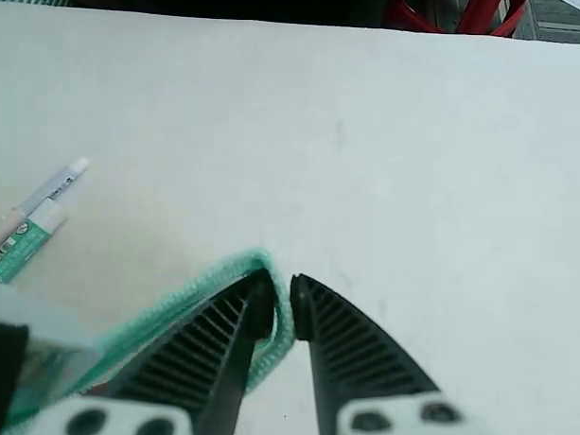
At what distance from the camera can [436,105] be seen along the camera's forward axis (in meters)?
0.367

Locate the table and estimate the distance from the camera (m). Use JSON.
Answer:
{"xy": [413, 131], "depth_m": 0.359}

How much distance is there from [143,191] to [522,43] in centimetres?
36.1

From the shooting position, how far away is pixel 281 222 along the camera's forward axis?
0.335 meters

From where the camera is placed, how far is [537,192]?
1.118 feet

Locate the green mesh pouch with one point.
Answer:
(235,269)

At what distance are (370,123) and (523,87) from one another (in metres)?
0.141

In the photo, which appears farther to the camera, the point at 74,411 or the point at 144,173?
the point at 144,173

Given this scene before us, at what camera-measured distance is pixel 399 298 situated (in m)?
0.316

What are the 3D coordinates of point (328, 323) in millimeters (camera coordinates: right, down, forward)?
(10, 28, 113)

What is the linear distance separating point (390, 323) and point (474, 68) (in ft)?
0.784

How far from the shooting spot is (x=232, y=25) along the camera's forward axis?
0.396 metres

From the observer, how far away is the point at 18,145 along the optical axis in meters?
0.361

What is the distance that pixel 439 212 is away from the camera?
33.6cm

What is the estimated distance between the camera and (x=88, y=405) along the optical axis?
80mm

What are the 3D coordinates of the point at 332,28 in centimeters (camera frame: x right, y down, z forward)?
(3.9, -17.4, 39.3)

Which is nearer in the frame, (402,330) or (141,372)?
(141,372)

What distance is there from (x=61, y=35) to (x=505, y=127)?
403 mm
